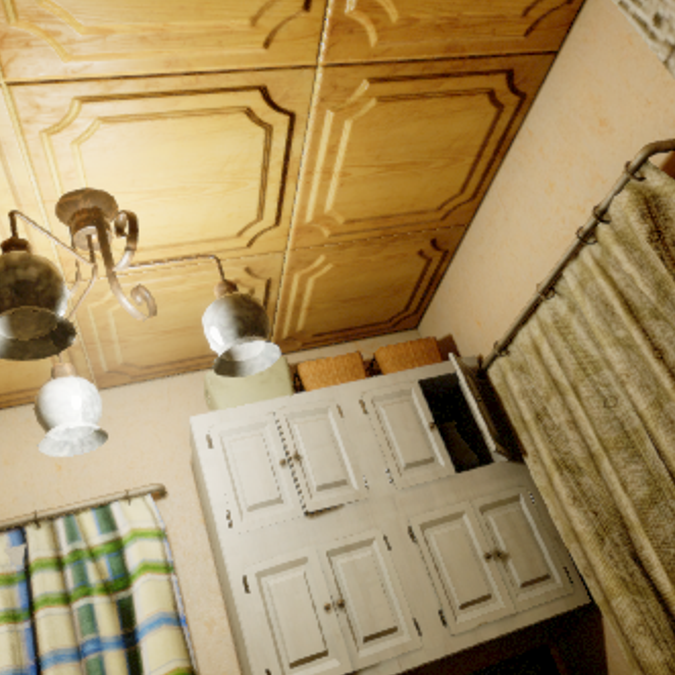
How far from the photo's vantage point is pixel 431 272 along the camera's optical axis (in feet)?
10.2

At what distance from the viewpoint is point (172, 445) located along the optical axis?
9.77 ft

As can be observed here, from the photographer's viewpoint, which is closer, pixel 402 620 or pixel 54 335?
pixel 54 335

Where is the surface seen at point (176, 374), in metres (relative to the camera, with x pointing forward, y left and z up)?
(3.16, 0.78, -0.18)

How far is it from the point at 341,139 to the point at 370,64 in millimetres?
283

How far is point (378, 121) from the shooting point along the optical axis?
219cm

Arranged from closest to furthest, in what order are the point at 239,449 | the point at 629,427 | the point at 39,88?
the point at 39,88
the point at 629,427
the point at 239,449

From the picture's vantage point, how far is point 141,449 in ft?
9.65

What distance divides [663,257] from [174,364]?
2.15 m

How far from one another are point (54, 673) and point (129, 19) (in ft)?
7.22

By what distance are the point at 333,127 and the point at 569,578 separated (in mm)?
1872

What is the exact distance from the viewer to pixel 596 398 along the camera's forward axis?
212 cm

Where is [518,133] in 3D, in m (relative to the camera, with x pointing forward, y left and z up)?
(2.46, -0.67, 0.75)

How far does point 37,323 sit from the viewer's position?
1.61 m

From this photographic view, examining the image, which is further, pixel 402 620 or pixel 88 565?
pixel 88 565

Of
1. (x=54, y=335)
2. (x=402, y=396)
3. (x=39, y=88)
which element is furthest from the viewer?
(x=402, y=396)

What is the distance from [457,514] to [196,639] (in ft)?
3.80

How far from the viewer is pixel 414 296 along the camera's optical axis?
3269mm

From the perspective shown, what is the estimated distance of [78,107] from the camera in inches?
70.5

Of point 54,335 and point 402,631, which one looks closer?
point 54,335

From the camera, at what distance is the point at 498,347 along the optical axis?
2.58 metres

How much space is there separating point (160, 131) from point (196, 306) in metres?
0.94

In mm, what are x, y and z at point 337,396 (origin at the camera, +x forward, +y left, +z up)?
(2721, 1, -253)
